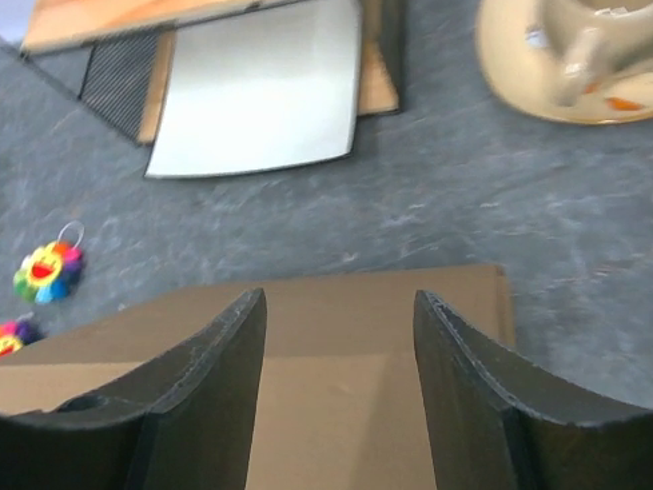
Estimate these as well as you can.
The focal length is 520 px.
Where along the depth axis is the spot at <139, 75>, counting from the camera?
Close to 620 mm.
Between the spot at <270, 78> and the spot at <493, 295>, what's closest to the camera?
It's the spot at <493, 295>.
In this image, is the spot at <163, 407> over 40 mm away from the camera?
yes
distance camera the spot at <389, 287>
The camera is 343 mm from the spot at <389, 287>.
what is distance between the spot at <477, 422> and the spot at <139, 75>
Straight line: 636 mm.
